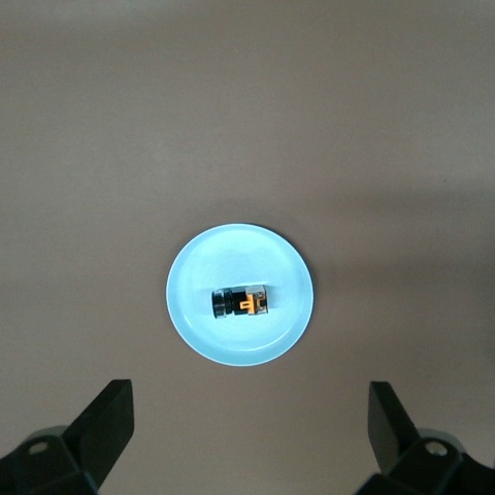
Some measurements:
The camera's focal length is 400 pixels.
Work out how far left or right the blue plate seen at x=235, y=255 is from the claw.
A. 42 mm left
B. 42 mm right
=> A
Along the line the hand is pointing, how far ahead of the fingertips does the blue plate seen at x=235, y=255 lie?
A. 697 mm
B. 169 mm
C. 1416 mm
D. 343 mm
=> D
